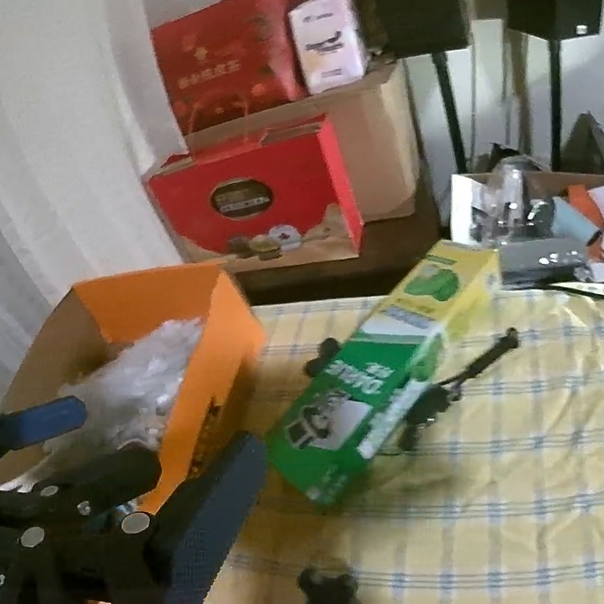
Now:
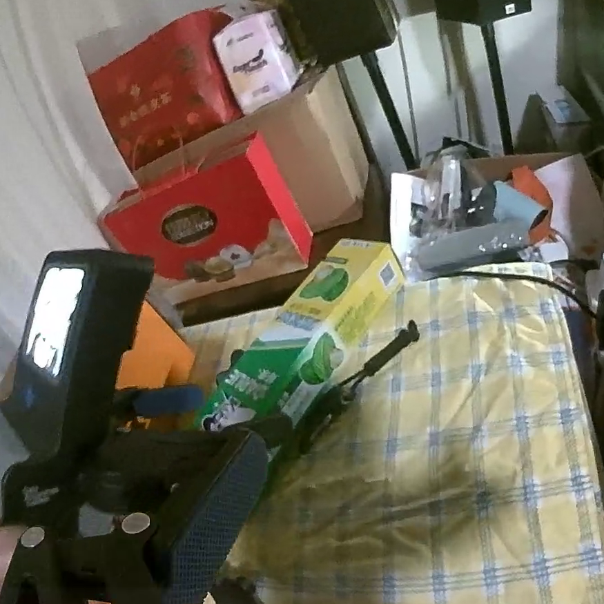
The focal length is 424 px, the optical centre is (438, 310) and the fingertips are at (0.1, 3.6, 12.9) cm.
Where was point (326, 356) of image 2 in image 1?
[435, 355]
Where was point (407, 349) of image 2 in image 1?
[508, 355]
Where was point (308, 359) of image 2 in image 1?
[422, 357]
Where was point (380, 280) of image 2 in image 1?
[485, 286]
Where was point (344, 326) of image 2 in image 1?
[453, 327]
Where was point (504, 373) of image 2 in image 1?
[600, 386]
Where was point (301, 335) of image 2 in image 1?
[414, 331]
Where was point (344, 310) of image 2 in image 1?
[456, 311]
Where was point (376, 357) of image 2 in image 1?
[479, 360]
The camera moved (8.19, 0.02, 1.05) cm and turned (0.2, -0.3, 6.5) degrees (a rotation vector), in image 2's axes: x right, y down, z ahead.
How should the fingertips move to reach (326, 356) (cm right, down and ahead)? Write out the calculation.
In image 1: (435, 355)
Lens distortion: small
With the camera's turn undone = (435, 355) rotated by (-0.2, 0.3, -6.5) degrees = (442, 356)
Parallax in x = 442 − 326 = 116 px
Pixels from centre = 442 − 438 = 4 px
Depth = (focal length × move right − pixels from centre × move ahead) / parallax = (424 × 8.19 − 4 × 1.05) / 116 = (3472.56 − 4.2) / 116 = 3468.36 / 116 = 29.9 cm
Right of the camera ≈ -8.2 cm
Down from the camera ≈ 3.3 cm
From the fingertips = (right, down, depth) − fingertips = (-8.2, 3.3, 29.9) − (0.1, 3.6, 12.9) = (-8.3, -0.3, 17.0) cm
Between the fingers? no
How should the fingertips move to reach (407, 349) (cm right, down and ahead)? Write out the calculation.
In image 1: (508, 355)
Lens distortion: small
With the camera's turn undone = (508, 355) rotated by (-0.2, 0.3, -6.5) degrees = (515, 348)
Parallax in x = 515 − 407 = 108 px
Pixels from centre = 515 − 438 = 77 px
Depth = (focal length × move right − pixels from centre × move ahead) / parallax = (424 × 8.19 − 77 × 1.05) / 108 = (3472.56 − 80.85) / 108 = 3391.71 / 108 = 31.4 cm
Right of the camera = (x − centre x) × depth / focal length = (407 − 438) × 31.4 / 424 = -2.3 cm
Down from the camera = (y − centre y) × depth / focal length = (349 − 310) × 31.4 / 424 = 2.9 cm
From the fingertips = (right, down, depth) − fingertips = (-2.3, 2.9, 31.4) − (0.1, 3.6, 12.9) = (-2.4, -0.7, 18.5) cm
Between the fingers? no
